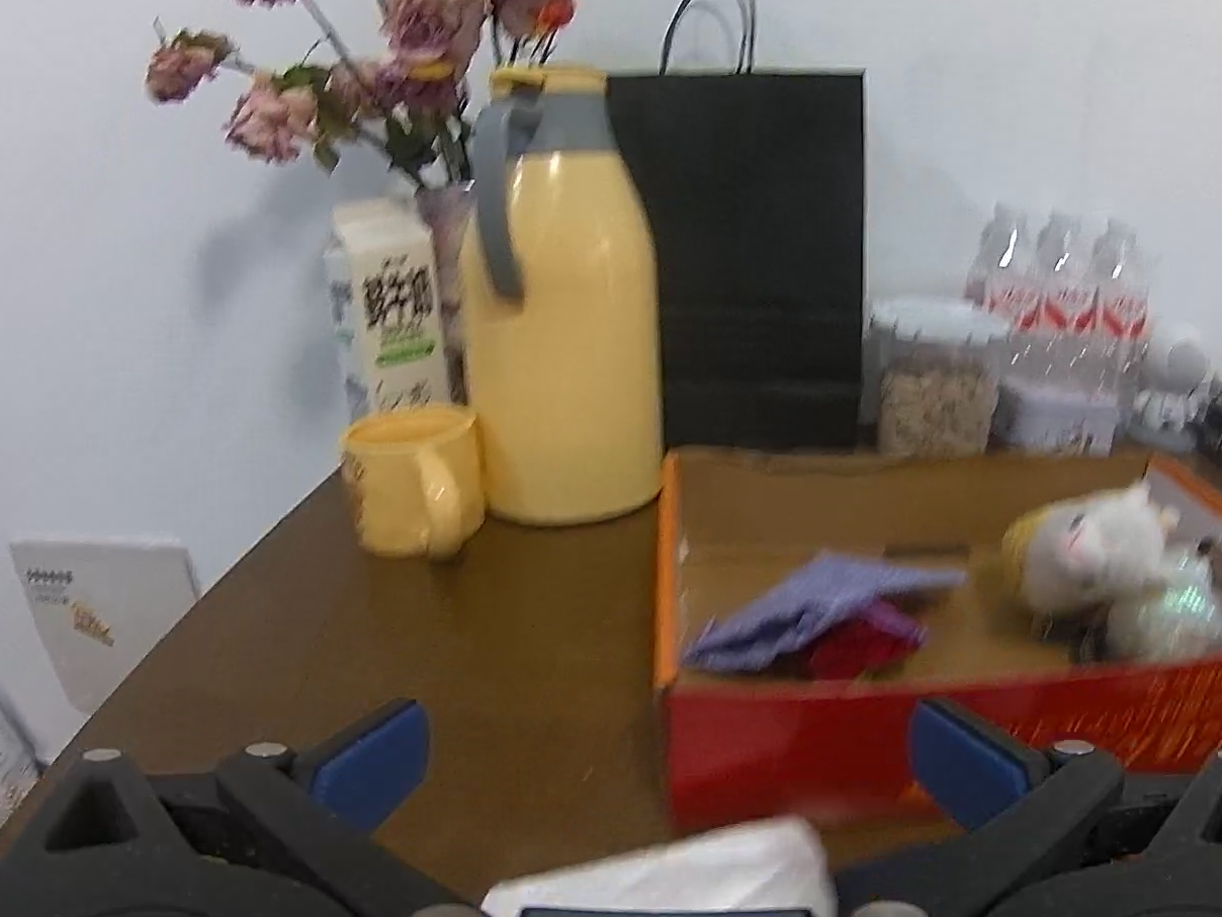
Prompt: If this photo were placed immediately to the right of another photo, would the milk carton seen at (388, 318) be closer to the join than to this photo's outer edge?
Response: yes

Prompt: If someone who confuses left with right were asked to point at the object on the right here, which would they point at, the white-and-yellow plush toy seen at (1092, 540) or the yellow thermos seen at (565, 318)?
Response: the yellow thermos

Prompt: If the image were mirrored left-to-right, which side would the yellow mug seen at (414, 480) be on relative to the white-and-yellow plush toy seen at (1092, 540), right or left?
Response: right

